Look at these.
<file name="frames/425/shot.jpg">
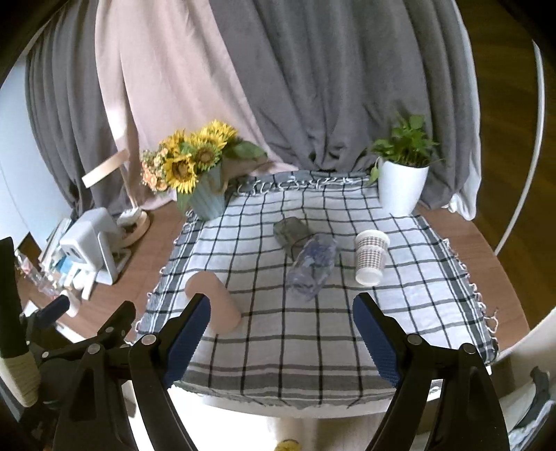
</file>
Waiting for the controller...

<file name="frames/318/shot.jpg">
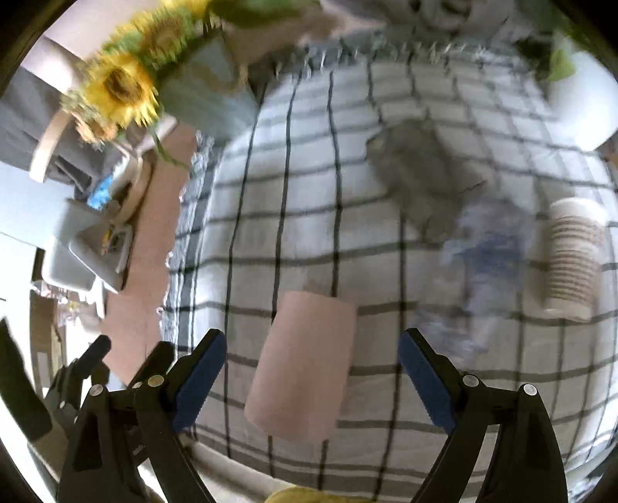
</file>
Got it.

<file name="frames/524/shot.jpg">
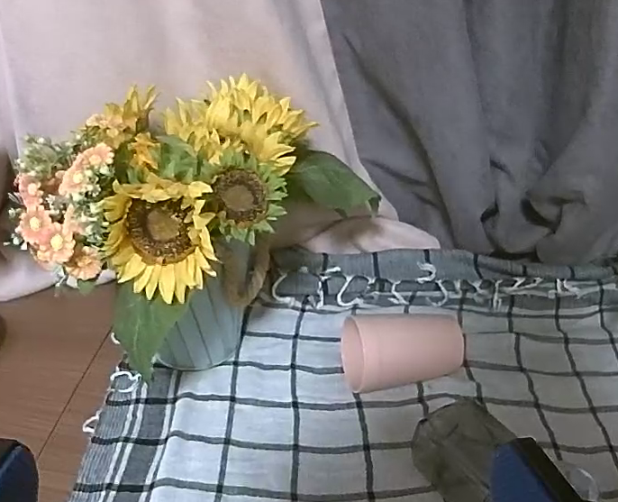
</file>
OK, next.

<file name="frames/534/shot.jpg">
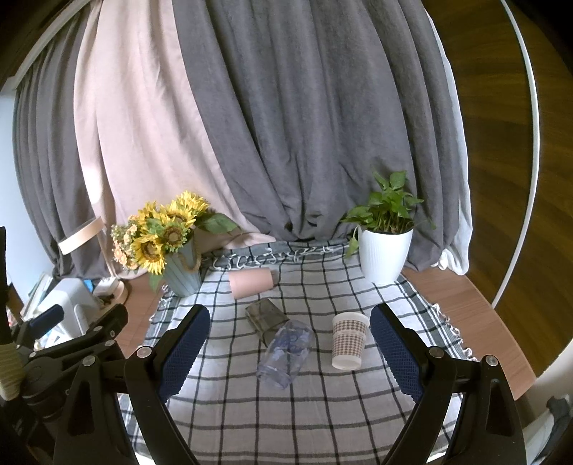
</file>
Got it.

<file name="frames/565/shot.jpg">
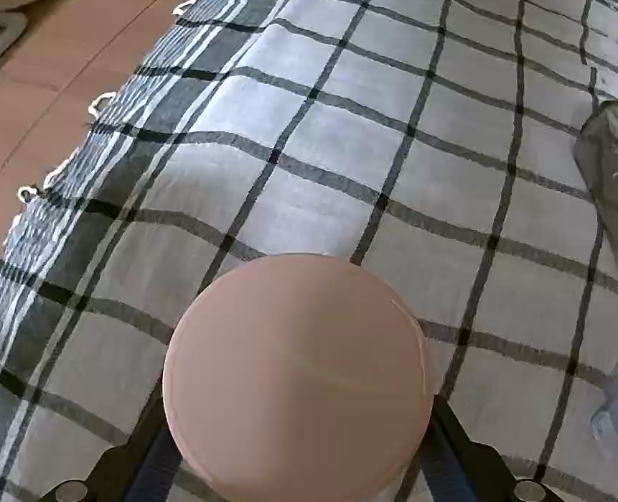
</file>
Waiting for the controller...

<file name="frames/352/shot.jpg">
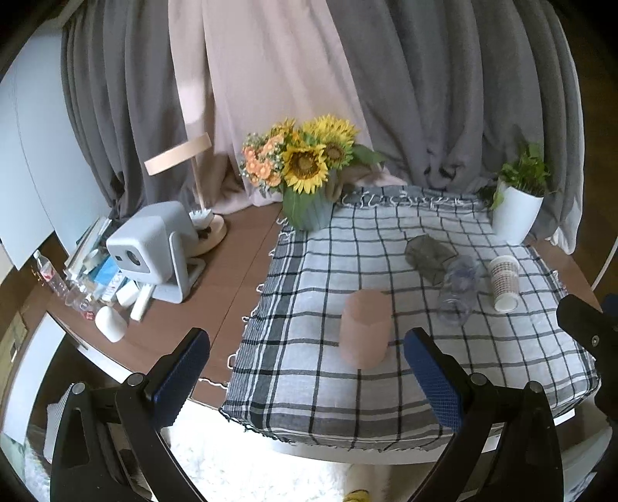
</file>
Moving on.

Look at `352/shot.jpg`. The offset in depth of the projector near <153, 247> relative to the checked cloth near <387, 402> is 0.10 metres.
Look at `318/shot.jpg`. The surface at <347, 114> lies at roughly 0.26 metres from the camera.
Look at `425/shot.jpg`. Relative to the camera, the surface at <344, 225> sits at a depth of 0.53 metres.
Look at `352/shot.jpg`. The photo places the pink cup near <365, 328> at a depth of 0.26 metres.
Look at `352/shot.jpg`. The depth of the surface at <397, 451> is 0.23 metres.
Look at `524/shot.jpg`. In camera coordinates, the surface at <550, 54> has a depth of 0.53 metres.
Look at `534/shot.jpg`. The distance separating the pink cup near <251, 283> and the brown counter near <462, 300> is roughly 0.55 metres.
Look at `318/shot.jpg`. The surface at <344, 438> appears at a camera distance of 0.18 metres.
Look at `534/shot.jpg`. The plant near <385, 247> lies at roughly 0.46 metres from the camera.
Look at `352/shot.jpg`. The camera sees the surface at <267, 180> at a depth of 0.42 metres.
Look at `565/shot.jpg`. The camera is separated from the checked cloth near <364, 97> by 0.25 metres.
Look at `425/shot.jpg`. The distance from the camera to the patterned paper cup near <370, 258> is 0.36 metres.
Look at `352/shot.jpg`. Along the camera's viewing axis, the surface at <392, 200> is 0.63 metres out.
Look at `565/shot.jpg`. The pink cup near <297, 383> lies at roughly 0.09 metres from the camera.
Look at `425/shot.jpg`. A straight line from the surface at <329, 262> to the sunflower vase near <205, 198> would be 0.38 metres long.
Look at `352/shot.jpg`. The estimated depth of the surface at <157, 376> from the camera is 0.06 metres.
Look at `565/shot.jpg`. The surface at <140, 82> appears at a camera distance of 0.27 metres.
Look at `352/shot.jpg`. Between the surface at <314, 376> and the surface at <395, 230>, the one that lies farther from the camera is the surface at <395, 230>.
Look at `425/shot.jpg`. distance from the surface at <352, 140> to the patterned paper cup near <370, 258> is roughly 0.37 metres
